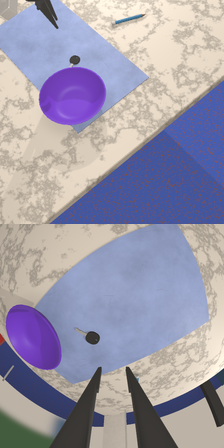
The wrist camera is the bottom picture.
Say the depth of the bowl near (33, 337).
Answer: 19 cm
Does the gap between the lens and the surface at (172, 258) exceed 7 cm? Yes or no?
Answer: Yes
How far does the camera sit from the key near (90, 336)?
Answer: 19 cm
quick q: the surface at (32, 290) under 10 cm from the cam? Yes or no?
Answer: No
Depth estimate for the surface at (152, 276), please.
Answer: 13 cm
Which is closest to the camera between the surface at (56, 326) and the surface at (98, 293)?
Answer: The surface at (98, 293)
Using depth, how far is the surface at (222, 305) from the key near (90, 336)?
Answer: 32 cm
